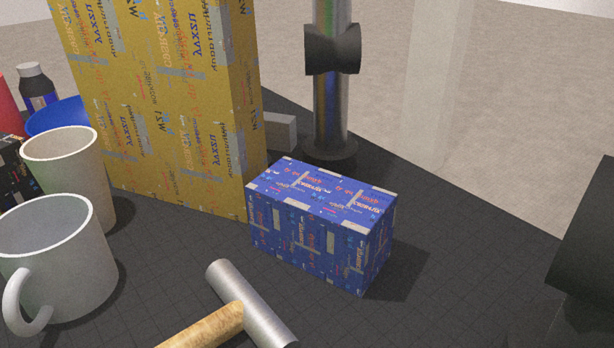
Checking: how far is the mug at x=56, y=269 from the spot at x=262, y=344?

about 6.9 inches

How much distance separates the camera from the box at x=322, y=222?

about 13.7 inches

Is the mug at x=56, y=269 less than 7.9 inches from the camera? (yes/no)

no

How far away does the cup at x=72, y=167 sit from the point where this was shot?

about 15.2 inches

which is nearer, the spot at x=196, y=174 or the spot at x=499, y=144

the spot at x=196, y=174

Compare the depth of the spot at x=258, y=275 and the spot at x=503, y=125. Which is farther?

the spot at x=503, y=125

